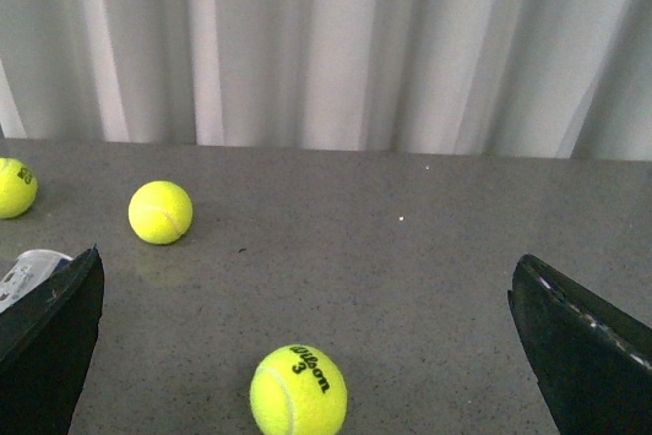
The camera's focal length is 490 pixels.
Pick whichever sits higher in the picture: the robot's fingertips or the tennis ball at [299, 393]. the robot's fingertips
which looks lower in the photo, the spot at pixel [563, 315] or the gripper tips the spot at pixel [563, 315]
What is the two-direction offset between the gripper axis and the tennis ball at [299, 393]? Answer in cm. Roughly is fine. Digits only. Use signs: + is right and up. [2, -22]
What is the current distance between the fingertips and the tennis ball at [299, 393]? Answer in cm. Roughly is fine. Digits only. 25
